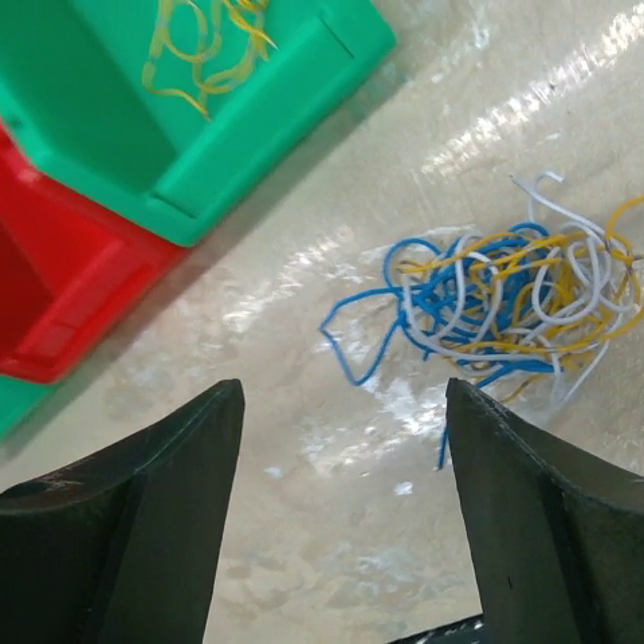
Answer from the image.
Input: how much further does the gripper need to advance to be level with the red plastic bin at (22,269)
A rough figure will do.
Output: 13 centimetres.
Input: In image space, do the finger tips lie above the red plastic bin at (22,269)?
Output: No.
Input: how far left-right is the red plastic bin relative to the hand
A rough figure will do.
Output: Estimate: 18 centimetres to the left.
